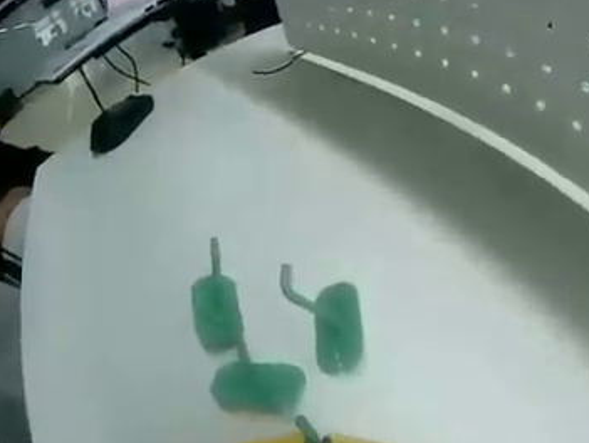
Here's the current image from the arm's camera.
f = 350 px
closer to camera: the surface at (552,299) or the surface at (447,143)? The surface at (552,299) is closer.
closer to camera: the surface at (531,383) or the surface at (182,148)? The surface at (531,383) is closer.
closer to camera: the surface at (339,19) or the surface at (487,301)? The surface at (487,301) is closer.
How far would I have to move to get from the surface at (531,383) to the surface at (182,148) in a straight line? I'd say 0.322 m.
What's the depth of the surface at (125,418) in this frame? That's 0.154 m.
